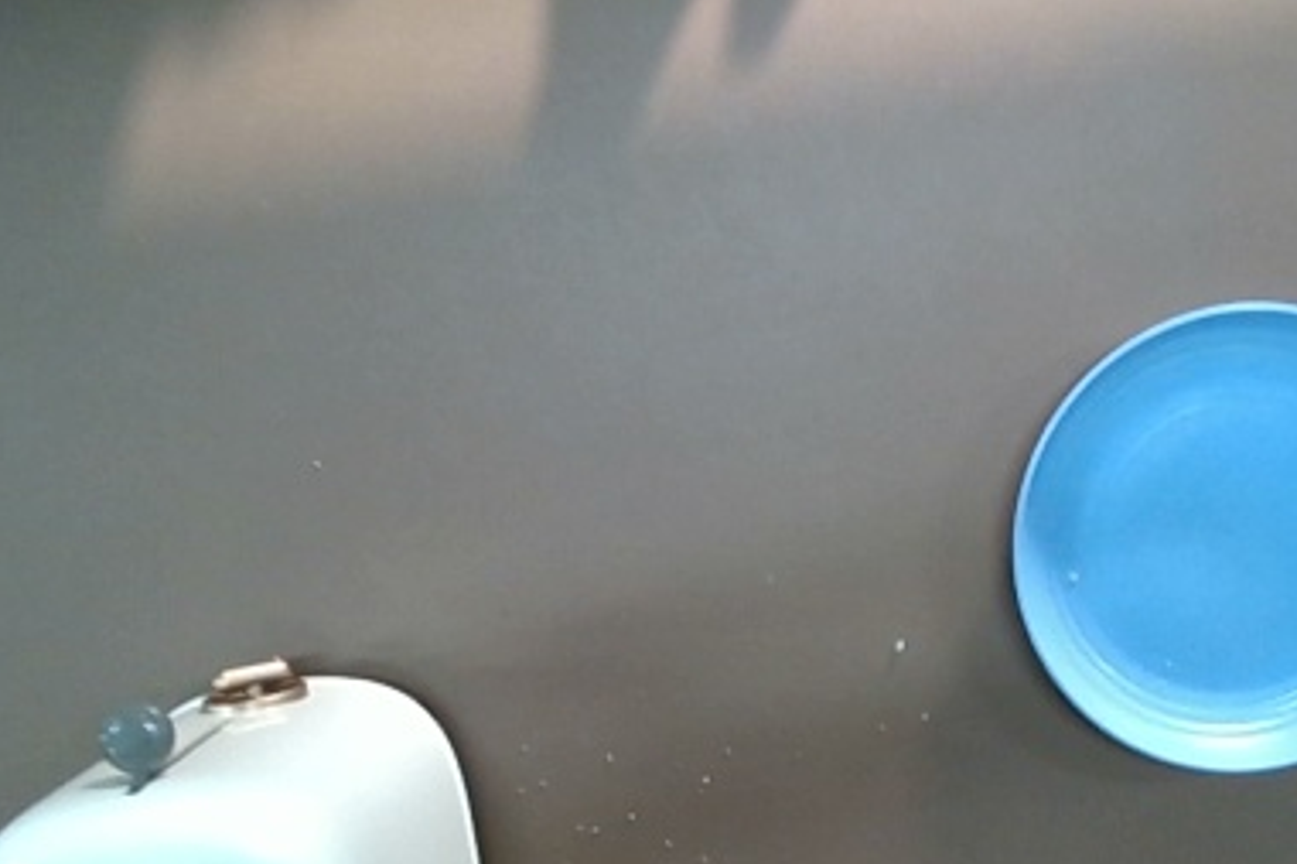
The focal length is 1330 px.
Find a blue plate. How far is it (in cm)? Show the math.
Position in the image: (1247, 507)
Opposite edges: (1247, 305), (1247, 770)
Size in pixels = 770 − 305 = 465 px
True size ≈ 19.6 cm
Depth = focal length × true size / size in pixels = 1330 × 19.6 / 465 = 56.1 cm
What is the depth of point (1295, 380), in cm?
55.7
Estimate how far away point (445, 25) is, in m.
0.532
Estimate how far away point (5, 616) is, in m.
0.555
